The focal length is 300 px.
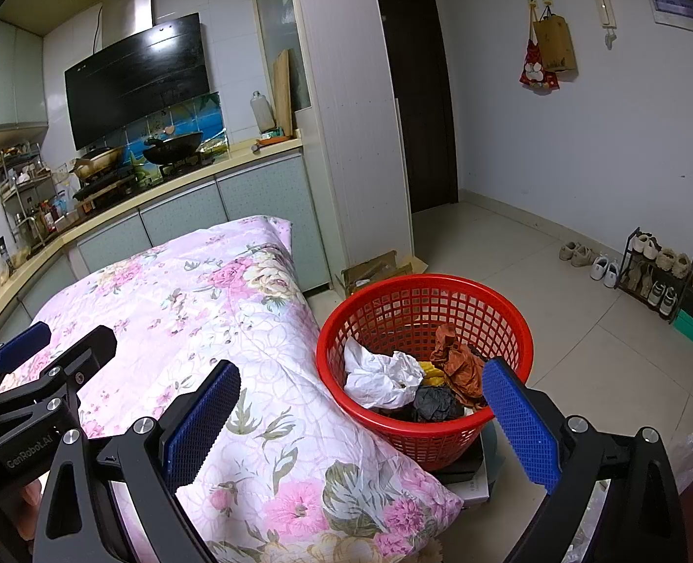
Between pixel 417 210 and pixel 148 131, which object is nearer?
pixel 148 131

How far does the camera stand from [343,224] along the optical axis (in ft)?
3.68

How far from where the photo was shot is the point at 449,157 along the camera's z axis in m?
2.17

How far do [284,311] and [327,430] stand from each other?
155mm

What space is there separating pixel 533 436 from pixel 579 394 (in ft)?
3.52

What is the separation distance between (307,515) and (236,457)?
66 mm

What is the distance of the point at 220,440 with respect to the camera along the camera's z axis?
18.6 cm

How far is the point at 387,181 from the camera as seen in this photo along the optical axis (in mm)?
1107

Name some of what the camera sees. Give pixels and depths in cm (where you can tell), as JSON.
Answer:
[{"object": "round red plastic mesh basket", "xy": [425, 301]}, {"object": "brown crumpled wrapper", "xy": [457, 362], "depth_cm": 28.2}, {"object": "black wad", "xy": [433, 401], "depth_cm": 26.7}]

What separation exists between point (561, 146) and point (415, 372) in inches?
71.18

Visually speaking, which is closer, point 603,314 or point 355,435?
point 355,435

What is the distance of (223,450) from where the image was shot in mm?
179

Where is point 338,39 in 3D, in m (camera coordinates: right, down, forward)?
(-0.038, -0.821, 0.783)

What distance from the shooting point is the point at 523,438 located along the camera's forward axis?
69 mm

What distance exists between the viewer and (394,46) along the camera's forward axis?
63.34 inches

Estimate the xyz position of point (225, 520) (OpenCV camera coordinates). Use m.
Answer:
(-0.077, 0.148, 0.132)

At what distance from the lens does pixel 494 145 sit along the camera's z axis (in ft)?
5.95
